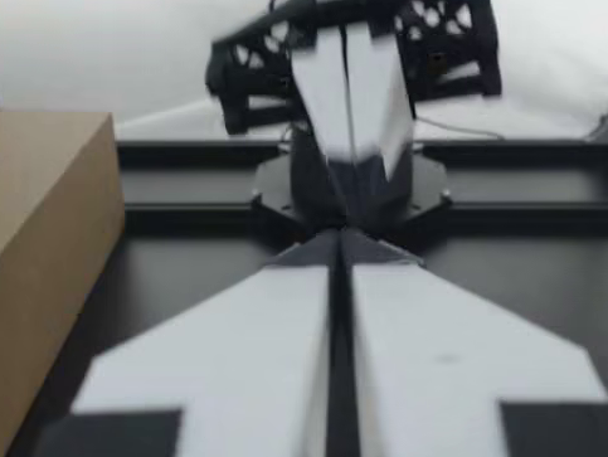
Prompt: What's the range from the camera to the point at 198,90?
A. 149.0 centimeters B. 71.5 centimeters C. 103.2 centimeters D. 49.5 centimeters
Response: C

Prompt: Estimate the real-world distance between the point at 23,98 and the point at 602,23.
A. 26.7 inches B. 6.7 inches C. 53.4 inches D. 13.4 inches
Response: A

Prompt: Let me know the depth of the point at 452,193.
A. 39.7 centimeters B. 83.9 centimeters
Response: B

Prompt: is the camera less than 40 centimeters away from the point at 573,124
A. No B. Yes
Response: A

